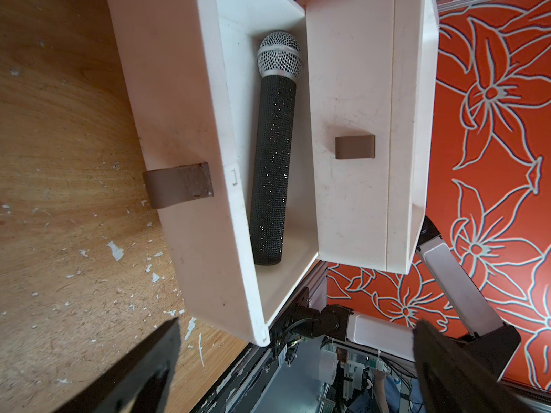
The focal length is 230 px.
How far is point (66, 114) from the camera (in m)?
0.181
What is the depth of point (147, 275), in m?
0.247
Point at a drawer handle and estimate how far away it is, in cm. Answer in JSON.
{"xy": [352, 147], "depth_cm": 22.0}
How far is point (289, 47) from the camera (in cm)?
23.3
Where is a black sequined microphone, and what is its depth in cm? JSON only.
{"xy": [279, 59], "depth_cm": 23.3}
